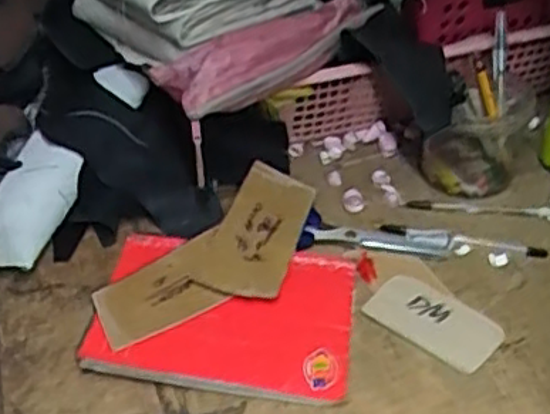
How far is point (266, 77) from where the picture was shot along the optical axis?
2.297ft

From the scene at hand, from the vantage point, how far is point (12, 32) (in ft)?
2.565

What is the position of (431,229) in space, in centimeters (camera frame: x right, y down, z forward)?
(13.6, 2.0, 71.3)

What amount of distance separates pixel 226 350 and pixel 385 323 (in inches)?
5.07

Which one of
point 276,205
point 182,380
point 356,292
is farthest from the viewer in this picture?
point 276,205

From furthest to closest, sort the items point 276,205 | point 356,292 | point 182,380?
point 276,205 > point 356,292 > point 182,380

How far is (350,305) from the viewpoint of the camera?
0.640 metres

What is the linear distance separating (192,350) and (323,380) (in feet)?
0.330

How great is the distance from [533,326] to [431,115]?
191mm

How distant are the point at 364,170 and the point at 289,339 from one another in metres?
0.232

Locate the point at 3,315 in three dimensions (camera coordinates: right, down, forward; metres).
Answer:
(-0.229, 0.091, 0.656)

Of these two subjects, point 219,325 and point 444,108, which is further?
point 444,108

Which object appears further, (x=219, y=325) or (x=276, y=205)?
(x=276, y=205)

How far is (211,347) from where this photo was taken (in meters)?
0.599

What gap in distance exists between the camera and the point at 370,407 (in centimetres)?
57.1

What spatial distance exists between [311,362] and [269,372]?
3.3 cm

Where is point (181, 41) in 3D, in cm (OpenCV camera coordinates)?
(-8.5, -14.8, 72.6)

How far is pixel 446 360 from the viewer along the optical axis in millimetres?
606

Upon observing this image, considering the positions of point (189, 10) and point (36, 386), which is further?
point (189, 10)

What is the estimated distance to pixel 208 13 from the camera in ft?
2.383

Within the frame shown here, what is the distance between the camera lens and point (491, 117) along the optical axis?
0.739m

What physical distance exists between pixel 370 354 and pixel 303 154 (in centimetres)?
25.9

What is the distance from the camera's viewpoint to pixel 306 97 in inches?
29.78
